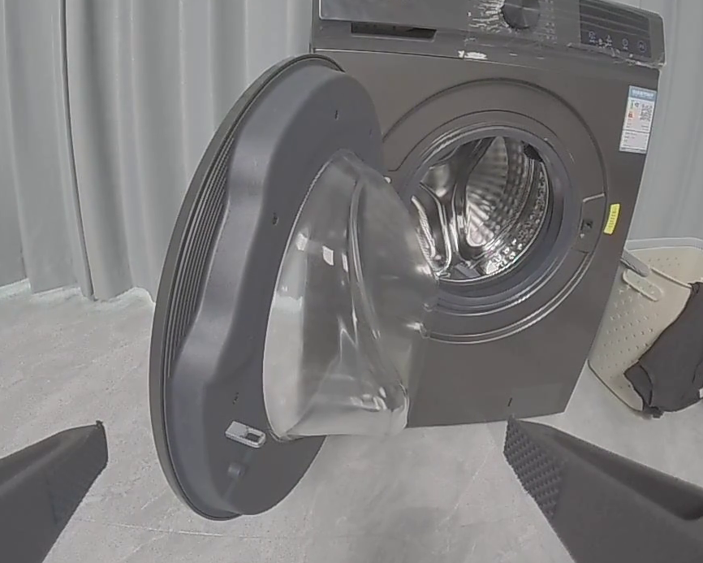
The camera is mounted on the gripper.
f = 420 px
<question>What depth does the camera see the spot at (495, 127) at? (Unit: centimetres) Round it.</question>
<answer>about 61 centimetres</answer>
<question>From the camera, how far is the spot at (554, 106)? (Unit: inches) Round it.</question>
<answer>about 24 inches</answer>
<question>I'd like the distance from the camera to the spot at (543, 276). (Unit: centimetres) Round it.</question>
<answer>about 74 centimetres</answer>
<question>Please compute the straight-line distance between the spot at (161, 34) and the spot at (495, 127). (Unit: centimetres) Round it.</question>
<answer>about 87 centimetres</answer>
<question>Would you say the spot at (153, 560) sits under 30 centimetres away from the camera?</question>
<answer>nope</answer>
